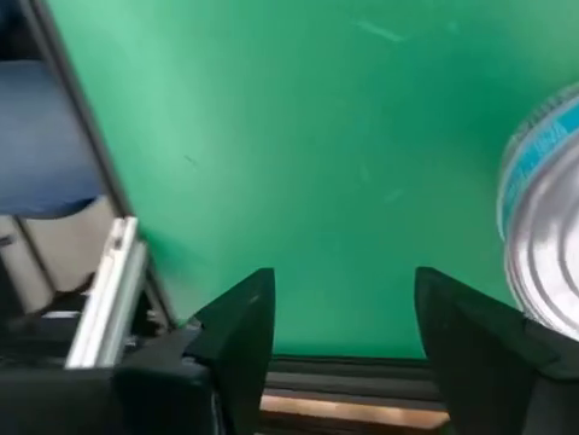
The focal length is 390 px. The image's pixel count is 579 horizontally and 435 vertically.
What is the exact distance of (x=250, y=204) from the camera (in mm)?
211

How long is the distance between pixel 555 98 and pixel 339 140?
85 millimetres

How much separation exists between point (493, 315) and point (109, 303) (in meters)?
0.200

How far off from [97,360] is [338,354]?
0.128 meters

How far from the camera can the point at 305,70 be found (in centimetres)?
17.1

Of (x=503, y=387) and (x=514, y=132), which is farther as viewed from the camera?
(x=514, y=132)

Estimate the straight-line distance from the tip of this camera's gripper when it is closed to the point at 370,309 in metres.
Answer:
0.102

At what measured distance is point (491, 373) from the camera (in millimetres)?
72

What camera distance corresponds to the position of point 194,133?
20.9cm

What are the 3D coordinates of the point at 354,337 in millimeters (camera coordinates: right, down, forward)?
(36, 66, 214)

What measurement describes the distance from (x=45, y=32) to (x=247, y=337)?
0.218m

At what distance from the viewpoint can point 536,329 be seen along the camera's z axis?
2.56 inches

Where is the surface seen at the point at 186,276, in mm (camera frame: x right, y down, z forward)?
(-65, 37, 252)

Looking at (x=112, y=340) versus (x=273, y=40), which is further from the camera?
(x=112, y=340)

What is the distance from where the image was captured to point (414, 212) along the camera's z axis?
17.3 cm

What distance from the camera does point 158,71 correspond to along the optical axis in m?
0.205

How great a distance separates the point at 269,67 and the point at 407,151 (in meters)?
0.073

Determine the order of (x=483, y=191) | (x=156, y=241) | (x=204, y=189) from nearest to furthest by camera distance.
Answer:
(x=483, y=191) → (x=204, y=189) → (x=156, y=241)

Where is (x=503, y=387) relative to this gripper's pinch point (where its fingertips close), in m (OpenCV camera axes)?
(0.021, 0.013, -0.040)

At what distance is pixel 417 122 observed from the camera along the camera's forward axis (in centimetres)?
15.9

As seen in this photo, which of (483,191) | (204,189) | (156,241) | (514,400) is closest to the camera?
(514,400)

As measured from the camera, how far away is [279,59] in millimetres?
175

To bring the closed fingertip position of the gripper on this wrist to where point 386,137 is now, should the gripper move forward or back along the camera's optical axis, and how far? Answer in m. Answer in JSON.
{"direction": "forward", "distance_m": 0.059}

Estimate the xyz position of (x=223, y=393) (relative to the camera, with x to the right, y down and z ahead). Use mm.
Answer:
(-10, 28, 63)

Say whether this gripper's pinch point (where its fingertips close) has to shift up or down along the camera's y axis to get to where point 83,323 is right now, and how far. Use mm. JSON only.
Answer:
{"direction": "down", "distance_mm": 38}

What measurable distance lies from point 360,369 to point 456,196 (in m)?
0.111
